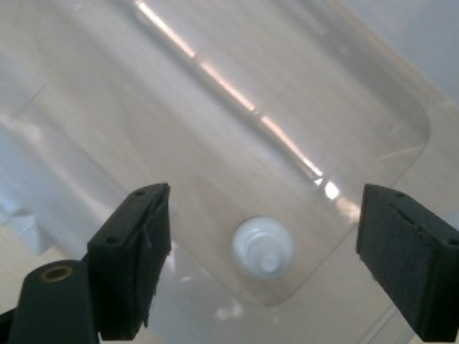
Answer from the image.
Could you tell me the width of the small white knob at (262,242) (m)? Roughly is fine. Return JSON.
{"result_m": 0.04}
Estimate the camera's range to the small white knob at (262,242). Report lengths in m. Roughly is fine. Return JSON.
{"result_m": 0.21}
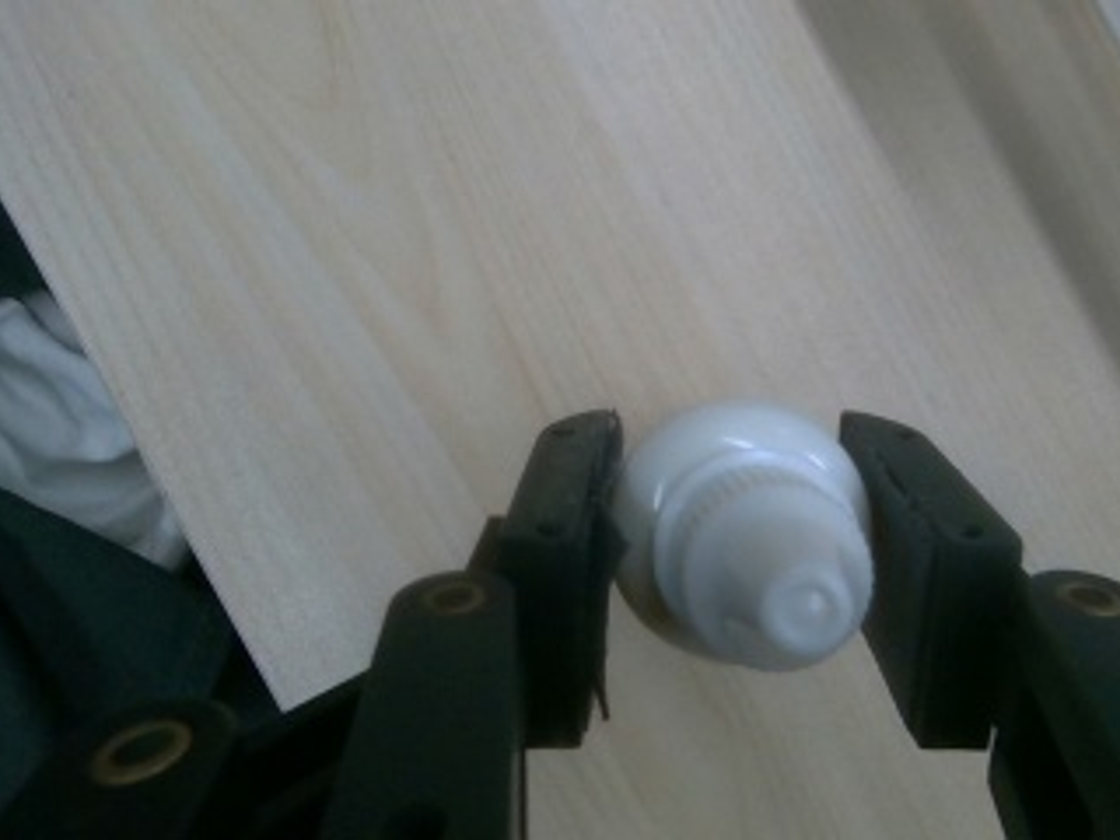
Could you tell me the width of the small white bottle at (740,498) (m)? Roughly is fine. Return JSON.
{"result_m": 0.03}
Estimate the camera's range to the small white bottle at (740,498). Report lengths in m. Roughly is fine. Return JSON.
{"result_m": 0.08}
